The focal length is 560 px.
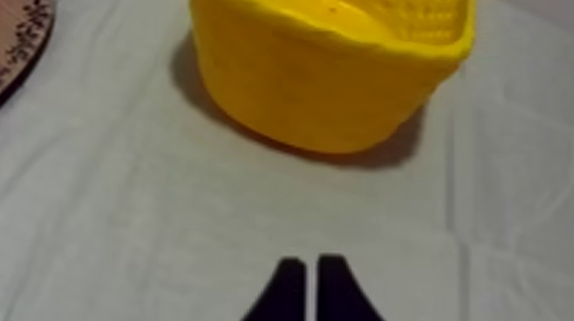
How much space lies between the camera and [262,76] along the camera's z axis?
1.036 feet

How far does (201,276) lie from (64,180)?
97 millimetres

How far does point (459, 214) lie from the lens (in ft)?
1.178

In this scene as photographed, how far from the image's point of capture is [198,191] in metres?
0.319

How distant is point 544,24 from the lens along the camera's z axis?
0.584 meters

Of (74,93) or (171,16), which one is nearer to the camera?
(74,93)

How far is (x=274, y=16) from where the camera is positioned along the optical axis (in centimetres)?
27.8

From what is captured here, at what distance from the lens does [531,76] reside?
0.503m

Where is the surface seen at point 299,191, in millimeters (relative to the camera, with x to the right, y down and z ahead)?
(8, 19, 338)

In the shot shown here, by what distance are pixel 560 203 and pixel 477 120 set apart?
0.095 m

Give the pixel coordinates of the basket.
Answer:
(331, 24)

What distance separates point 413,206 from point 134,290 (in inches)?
7.25

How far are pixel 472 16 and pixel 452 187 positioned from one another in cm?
11.9

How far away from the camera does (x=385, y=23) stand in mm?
463

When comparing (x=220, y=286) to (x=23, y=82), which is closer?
(x=220, y=286)

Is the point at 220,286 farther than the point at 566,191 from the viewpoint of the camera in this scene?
No

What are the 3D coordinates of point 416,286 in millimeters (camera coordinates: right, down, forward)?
(75, 74, 312)

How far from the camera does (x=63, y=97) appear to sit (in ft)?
1.116
